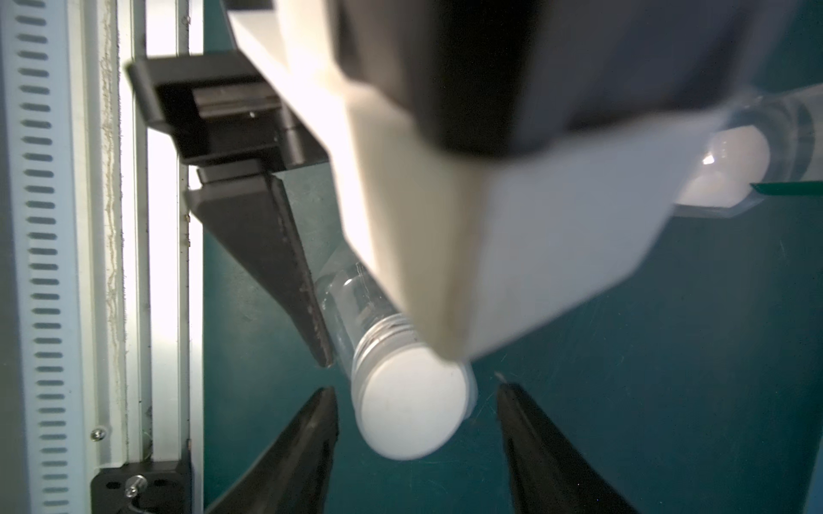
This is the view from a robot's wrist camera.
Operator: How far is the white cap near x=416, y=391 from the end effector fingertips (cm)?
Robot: The white cap near x=416, y=391 is 0.7 centimetres away.
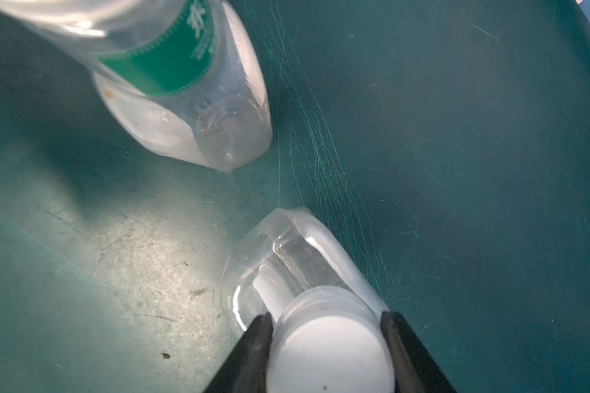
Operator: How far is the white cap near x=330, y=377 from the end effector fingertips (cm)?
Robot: The white cap near x=330, y=377 is 2.3 centimetres away.
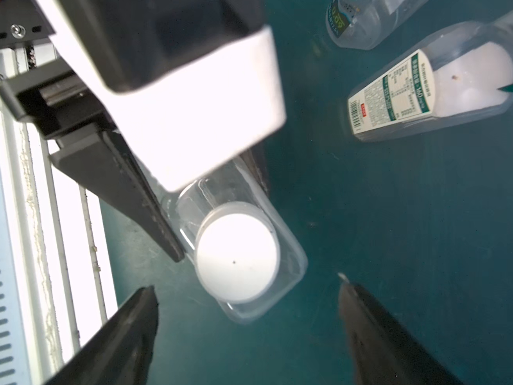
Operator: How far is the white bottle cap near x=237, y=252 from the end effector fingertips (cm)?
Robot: The white bottle cap near x=237, y=252 is 2.0 centimetres away.
